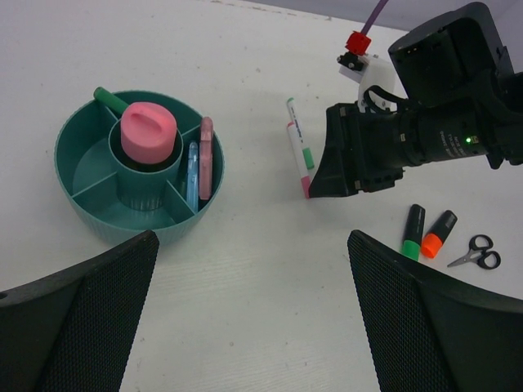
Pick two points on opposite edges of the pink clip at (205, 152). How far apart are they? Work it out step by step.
Real span ≈ 8.2 cm
Opposite edges: (205, 199), (206, 117)
Apparent span = √((206 - 205)² + (199 - 117)²) = 82 px
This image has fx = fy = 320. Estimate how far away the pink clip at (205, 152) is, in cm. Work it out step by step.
Depth = focal length × real span / apparent span = 320 × 8.2 / 82 = 32.0 cm
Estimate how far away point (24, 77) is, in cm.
38.0
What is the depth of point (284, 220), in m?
0.425
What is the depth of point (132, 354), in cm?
31.1
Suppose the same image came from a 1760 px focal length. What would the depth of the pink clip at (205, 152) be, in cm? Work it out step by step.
Depth = focal length × real span / apparent span = 1760 × 8.2 / 82 = 176.0 cm
